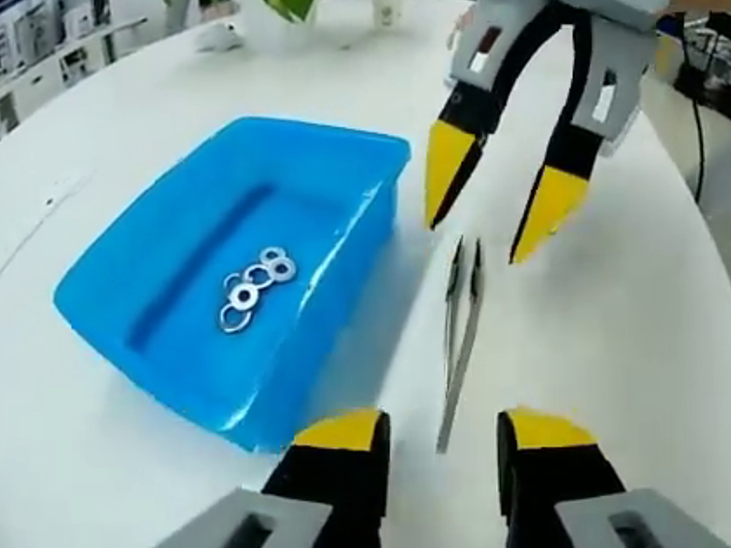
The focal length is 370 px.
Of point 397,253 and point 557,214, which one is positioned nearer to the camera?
point 557,214

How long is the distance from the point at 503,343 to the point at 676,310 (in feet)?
0.395

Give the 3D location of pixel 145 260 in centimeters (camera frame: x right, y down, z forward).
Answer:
(-12.1, -0.5, 17.3)

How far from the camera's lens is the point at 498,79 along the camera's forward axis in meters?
0.139

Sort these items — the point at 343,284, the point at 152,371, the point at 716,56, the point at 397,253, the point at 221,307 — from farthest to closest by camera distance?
the point at 716,56, the point at 397,253, the point at 221,307, the point at 343,284, the point at 152,371

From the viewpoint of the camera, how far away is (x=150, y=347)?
6.52 inches

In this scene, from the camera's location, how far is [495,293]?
18.4 centimetres

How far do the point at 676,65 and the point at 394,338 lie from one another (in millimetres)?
4932

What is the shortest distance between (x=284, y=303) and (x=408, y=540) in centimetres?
12.2

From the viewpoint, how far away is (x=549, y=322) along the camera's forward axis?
0.169m

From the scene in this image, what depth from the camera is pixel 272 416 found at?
4.63 inches

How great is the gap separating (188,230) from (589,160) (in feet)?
0.701

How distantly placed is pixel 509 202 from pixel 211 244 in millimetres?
199

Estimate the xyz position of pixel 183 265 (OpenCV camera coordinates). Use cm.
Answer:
(-10.8, -0.3, 19.8)

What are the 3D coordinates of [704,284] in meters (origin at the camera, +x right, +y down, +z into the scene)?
(0.229, 0.013, 0.172)

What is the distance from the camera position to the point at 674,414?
0.399 ft

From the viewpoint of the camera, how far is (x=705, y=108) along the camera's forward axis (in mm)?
2573

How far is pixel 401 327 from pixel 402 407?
4.1 cm

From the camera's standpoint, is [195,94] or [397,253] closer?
[397,253]

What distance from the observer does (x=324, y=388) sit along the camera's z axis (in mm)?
154

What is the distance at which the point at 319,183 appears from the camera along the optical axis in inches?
8.89

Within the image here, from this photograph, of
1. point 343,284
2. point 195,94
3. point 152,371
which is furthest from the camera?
point 195,94
